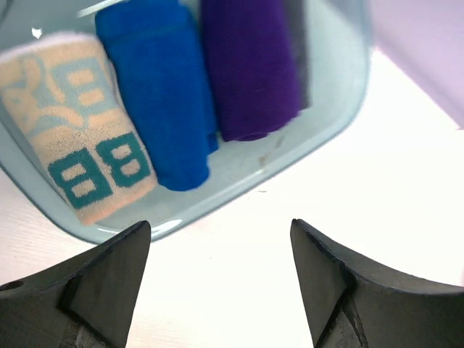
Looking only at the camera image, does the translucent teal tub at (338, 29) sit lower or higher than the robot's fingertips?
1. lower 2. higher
2
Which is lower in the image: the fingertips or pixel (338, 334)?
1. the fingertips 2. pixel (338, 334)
2
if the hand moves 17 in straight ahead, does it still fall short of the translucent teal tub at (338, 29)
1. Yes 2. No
2
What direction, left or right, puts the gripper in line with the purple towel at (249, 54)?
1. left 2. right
2
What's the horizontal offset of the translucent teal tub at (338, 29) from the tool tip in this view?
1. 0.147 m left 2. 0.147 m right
2
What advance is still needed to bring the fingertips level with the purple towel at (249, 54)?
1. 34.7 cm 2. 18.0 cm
2
